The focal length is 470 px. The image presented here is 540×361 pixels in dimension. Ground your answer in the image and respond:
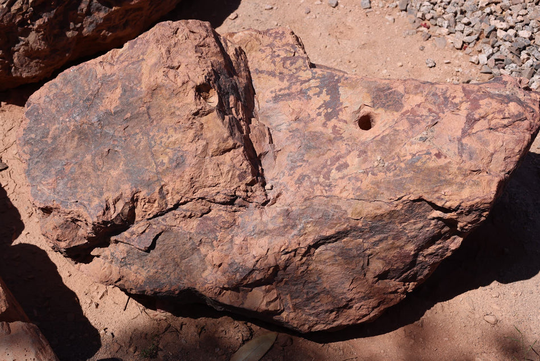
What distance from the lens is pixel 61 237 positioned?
2457mm

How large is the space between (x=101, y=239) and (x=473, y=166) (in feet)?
6.22

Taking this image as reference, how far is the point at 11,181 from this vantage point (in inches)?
136

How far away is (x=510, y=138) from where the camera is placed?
221cm

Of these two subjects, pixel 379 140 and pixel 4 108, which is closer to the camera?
pixel 379 140

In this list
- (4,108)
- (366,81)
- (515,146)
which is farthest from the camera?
(4,108)

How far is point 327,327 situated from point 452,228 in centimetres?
86

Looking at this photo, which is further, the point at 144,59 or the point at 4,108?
the point at 4,108

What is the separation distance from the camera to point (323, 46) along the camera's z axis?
4.27 meters

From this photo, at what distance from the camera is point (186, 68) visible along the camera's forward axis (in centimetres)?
234

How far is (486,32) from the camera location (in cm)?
411

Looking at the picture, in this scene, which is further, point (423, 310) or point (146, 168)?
point (423, 310)

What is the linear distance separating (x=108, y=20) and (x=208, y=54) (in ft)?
5.51

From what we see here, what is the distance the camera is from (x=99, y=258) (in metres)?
2.54

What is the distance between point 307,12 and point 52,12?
2270mm

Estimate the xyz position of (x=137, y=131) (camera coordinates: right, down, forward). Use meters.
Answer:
(-0.67, -0.25, 2.35)

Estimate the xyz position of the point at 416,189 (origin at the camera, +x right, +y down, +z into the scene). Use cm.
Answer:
(69, 4, 220)

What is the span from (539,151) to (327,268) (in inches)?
87.3

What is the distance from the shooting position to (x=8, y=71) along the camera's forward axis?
3.54 m

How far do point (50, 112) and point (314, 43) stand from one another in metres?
2.54

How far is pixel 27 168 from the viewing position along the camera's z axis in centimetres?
250

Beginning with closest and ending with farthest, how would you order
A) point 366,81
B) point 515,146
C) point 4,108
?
point 515,146 < point 366,81 < point 4,108

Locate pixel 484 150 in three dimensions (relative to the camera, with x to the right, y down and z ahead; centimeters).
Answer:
(101, -14, 220)
